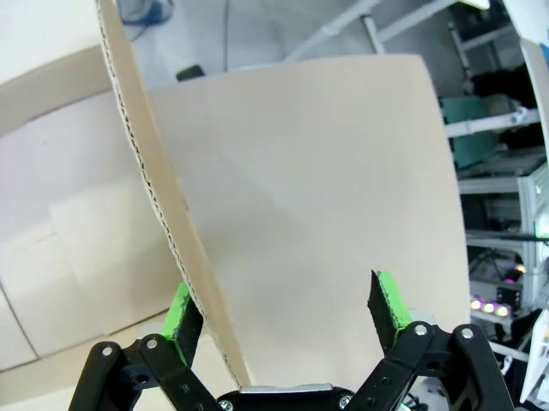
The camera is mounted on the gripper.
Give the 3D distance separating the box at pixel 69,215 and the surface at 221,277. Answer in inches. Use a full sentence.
A string stretched from the box at pixel 69,215 to the surface at 221,277 would measure 7.0 inches.

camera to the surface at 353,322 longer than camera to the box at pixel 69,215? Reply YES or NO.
YES.

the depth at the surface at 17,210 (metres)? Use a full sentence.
Seen from the camera, the surface at 17,210 lies at a depth of 0.245 metres.

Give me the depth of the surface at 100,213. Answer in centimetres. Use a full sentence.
The depth of the surface at 100,213 is 28.1 centimetres.

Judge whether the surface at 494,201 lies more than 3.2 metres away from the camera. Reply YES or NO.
NO.

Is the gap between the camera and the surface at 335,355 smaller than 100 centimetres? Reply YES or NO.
YES.

